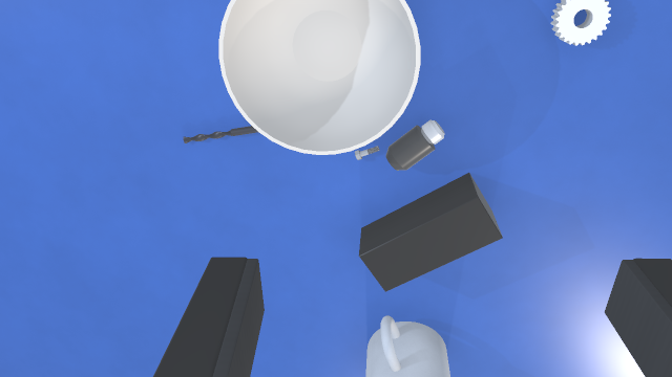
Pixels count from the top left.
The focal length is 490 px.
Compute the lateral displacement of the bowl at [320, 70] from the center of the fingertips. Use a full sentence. The side offset from the fingertips to the bowl at [320, 70] works out to 4.2 centimeters to the left.
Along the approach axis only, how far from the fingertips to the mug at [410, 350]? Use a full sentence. In the gripper's forward direction, the gap from the tips to the mug at [410, 350] measures 25.7 centimeters.
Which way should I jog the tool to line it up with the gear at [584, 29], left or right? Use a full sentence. With the gripper as reference, the gear at [584, 29] sits to the right.
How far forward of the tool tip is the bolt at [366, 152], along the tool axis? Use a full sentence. The bolt at [366, 152] lies ahead of the gripper tips, along the gripper axis, by 30.7 centimeters.
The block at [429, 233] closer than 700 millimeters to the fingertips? Yep.
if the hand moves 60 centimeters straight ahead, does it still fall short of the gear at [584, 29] Nope.
